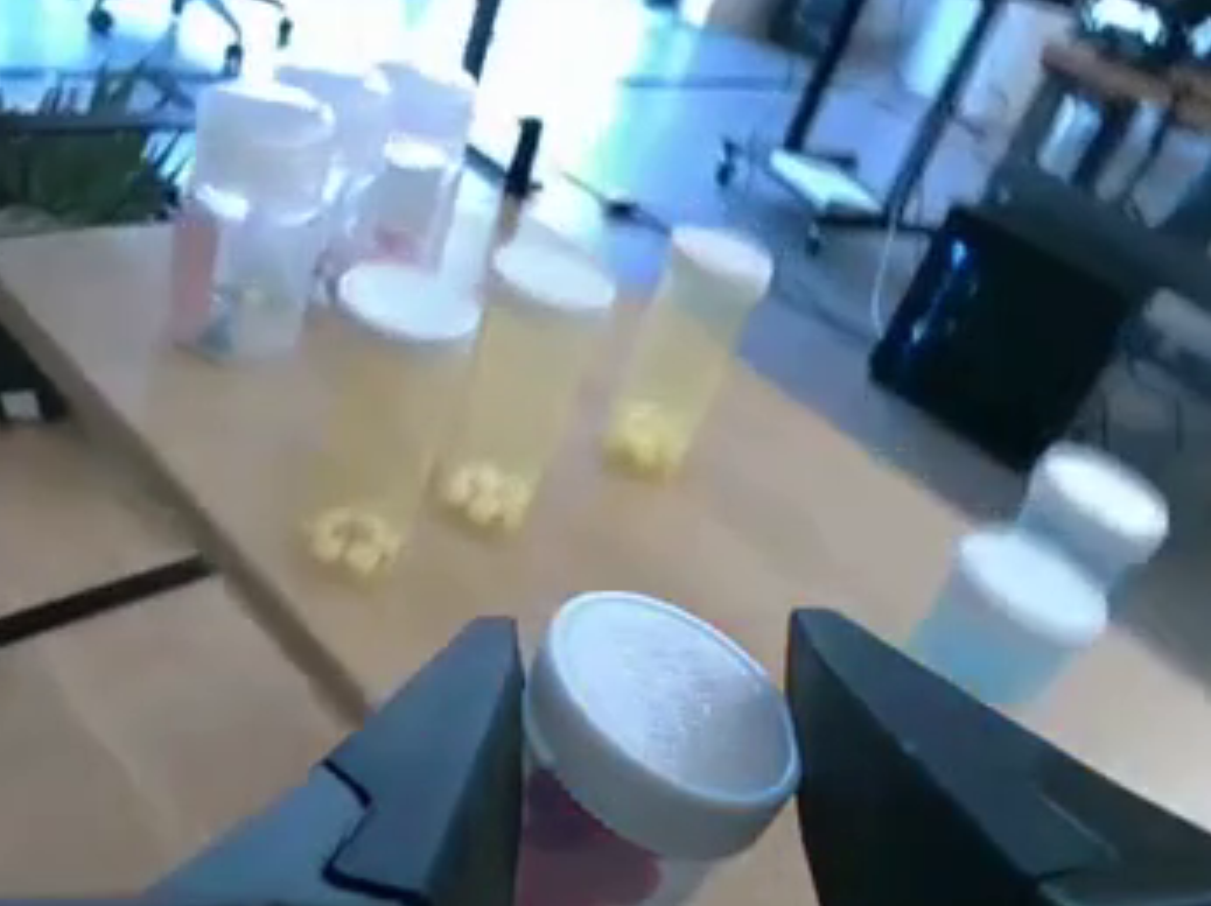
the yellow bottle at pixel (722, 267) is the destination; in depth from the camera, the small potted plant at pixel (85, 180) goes closer
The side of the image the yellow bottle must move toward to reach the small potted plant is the left.
